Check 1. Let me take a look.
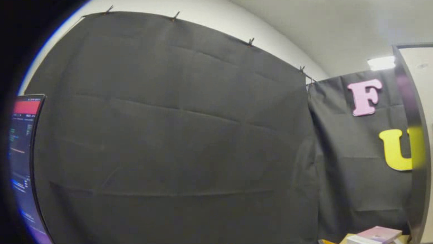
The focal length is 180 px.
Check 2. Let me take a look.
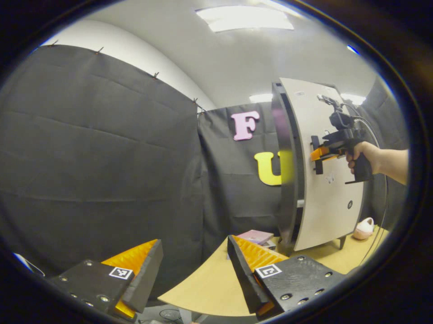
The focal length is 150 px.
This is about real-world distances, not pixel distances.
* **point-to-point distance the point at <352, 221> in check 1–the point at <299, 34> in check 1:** 3169 millimetres
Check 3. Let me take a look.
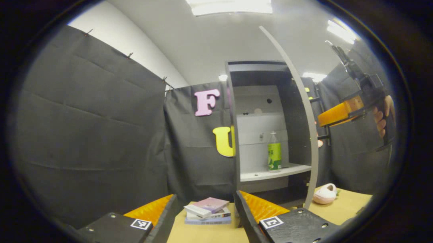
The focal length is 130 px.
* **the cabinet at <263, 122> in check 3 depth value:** 852 millimetres
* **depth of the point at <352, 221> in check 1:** 733 millimetres
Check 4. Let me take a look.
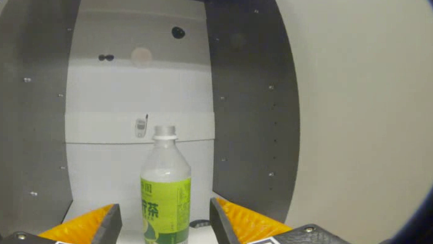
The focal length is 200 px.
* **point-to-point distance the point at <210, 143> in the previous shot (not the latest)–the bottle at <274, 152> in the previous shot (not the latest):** 746 millimetres
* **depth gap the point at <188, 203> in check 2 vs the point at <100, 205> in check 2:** 645 millimetres
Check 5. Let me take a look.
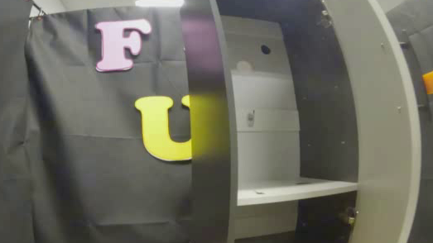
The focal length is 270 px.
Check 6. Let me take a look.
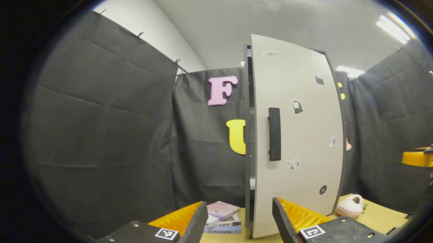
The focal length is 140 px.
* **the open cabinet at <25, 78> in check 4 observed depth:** 146 millimetres
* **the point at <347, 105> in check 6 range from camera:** 935 millimetres
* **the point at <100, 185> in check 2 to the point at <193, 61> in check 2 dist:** 2945 millimetres
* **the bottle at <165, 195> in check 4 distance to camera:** 212 millimetres
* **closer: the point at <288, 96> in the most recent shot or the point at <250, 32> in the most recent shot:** the point at <288, 96> in the most recent shot
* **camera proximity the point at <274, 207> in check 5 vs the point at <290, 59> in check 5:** the point at <274, 207> in check 5
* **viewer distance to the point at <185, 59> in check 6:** 2564 millimetres
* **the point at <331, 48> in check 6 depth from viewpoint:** 1727 millimetres
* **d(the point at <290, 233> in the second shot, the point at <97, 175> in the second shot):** 962 millimetres
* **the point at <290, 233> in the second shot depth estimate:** 505 millimetres
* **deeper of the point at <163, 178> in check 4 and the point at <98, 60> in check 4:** the point at <98, 60> in check 4
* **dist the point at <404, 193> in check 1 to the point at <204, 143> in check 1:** 1245 millimetres
